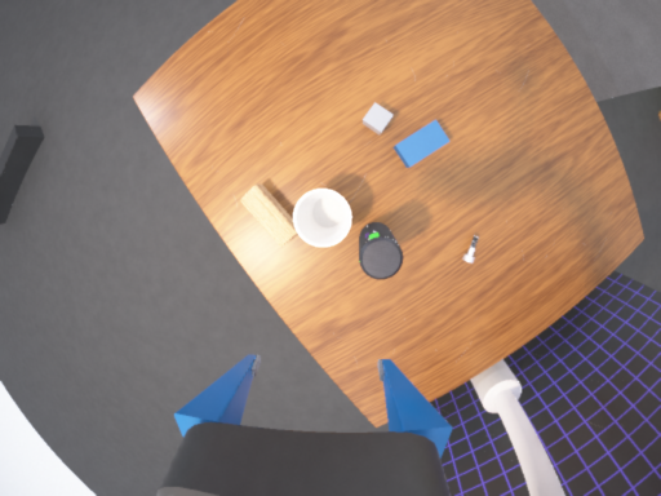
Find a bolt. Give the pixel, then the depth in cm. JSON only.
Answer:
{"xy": [470, 252], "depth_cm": 46.5}

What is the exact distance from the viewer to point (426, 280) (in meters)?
0.50

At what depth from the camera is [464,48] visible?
1.322ft

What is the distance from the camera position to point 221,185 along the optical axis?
0.49 meters

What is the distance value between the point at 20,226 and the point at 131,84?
4.473 ft

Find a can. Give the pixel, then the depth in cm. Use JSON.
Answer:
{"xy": [378, 251], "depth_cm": 35.6}

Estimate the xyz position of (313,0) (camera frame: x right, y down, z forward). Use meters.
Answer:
(-0.030, -0.421, 0.406)

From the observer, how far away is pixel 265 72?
0.44 metres

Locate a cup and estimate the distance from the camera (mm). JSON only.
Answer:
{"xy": [322, 217], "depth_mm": 485}

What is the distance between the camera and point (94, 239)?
1.27 meters

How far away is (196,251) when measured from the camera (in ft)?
4.02

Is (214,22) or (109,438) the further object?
(109,438)

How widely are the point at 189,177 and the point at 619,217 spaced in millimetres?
841

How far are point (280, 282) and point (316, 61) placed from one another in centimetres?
37.4

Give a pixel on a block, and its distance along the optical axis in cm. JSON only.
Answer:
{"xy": [270, 213], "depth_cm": 46.0}

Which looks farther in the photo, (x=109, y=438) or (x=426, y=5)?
(x=109, y=438)

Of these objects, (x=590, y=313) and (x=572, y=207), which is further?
(x=590, y=313)

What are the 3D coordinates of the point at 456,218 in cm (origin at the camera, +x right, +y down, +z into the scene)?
(20.4, -4.7, 46.9)

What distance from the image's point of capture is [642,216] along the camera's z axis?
38.69 inches

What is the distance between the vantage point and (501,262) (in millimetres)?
477

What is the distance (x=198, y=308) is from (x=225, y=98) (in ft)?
3.49
